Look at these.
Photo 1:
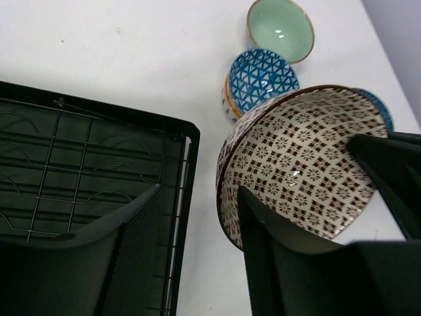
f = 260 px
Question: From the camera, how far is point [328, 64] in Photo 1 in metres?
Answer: 0.502 m

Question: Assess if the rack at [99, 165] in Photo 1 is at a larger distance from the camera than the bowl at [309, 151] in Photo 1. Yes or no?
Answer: Yes

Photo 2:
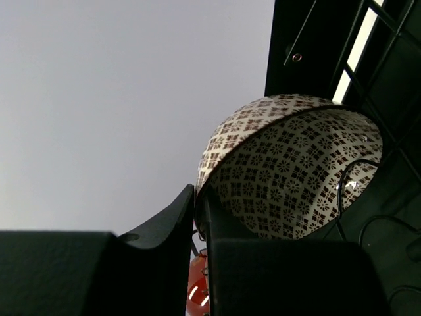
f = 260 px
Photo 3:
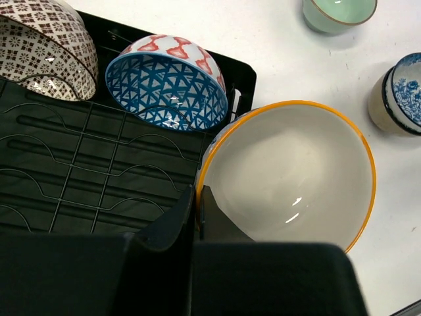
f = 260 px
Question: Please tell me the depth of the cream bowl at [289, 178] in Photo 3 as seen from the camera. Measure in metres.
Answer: 0.192 m

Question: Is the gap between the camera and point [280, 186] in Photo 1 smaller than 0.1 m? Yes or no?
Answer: No

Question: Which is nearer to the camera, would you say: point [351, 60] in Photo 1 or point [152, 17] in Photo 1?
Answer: Point [152, 17] in Photo 1

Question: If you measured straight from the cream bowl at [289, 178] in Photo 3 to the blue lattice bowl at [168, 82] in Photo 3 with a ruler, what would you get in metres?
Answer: 0.177 m

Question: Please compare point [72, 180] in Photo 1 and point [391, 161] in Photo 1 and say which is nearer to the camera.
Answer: Point [391, 161] in Photo 1

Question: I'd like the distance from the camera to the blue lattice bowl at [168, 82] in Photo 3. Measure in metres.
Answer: 0.291 m

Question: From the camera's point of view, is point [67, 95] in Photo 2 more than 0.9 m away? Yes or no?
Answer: No

